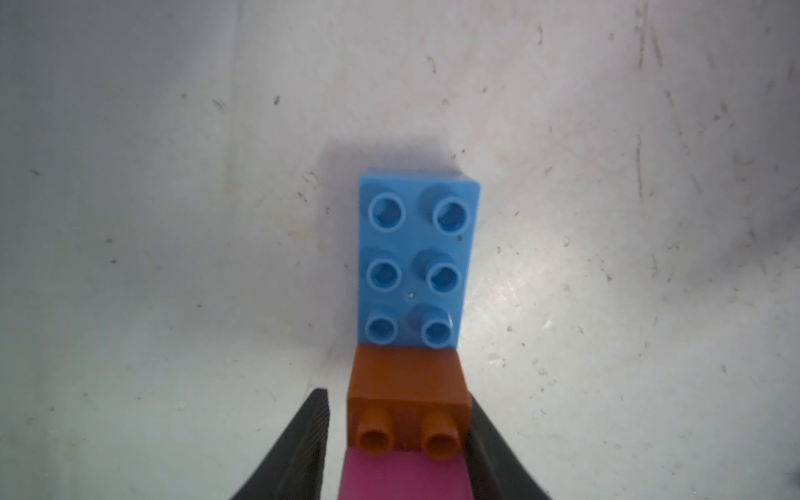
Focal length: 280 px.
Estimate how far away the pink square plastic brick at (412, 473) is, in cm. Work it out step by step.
Actual size ≈ 3.1 cm
Endpoints: (343, 473), (468, 473)
Size in pixels = 468 - 343 = 125 px
Distance = focal length * actual size / size in pixels = 280 * 3.1 / 125 = 6.9 cm
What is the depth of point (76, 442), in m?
0.13
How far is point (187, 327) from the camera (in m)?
0.11
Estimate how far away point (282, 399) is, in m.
0.12
